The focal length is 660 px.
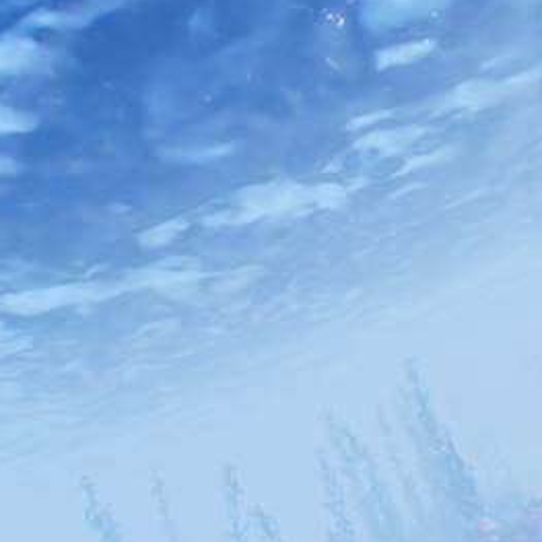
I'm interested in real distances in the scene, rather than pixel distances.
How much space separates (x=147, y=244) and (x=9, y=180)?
5730 millimetres

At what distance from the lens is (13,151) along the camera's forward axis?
12.0m

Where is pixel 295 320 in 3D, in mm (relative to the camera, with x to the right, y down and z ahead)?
(1314, 2415, 34557)

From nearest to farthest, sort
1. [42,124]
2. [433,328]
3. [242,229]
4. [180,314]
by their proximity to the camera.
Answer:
[42,124] → [242,229] → [180,314] → [433,328]

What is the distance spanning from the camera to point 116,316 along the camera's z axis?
76.2ft

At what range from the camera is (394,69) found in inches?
554

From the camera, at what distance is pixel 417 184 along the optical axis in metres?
21.6

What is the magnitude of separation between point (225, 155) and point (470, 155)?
31.3 ft

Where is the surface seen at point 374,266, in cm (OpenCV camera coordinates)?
(470, -31, 2994)

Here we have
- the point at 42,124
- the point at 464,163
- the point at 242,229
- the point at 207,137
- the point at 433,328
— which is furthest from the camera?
the point at 433,328

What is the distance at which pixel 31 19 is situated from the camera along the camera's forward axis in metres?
9.20

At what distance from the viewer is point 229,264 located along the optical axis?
73.5 ft

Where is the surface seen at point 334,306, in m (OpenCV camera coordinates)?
(3.38, 1.68, 34.75)

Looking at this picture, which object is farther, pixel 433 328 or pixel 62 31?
pixel 433 328

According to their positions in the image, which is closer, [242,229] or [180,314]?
[242,229]

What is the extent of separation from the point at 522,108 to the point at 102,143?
40.5 feet

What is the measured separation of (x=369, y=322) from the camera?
1712 inches

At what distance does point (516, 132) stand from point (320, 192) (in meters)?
6.71

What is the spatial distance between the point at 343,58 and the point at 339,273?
1638 centimetres

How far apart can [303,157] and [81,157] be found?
589cm

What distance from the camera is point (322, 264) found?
2654 centimetres

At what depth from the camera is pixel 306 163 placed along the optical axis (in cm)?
1702

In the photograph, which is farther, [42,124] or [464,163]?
[464,163]
